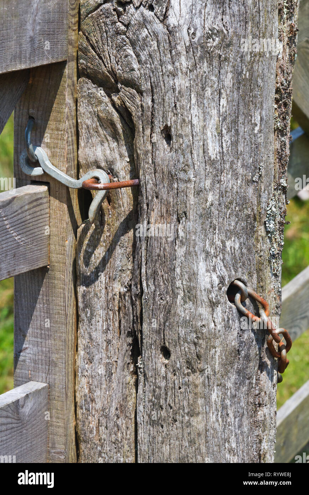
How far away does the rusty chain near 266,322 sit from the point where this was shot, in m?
0.927 meters
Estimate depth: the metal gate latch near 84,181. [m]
0.904 meters
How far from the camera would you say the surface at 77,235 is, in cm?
96.3 centimeters
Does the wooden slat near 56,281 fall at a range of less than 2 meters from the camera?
yes
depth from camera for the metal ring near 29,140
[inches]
36.7 inches
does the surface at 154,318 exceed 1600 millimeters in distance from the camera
no
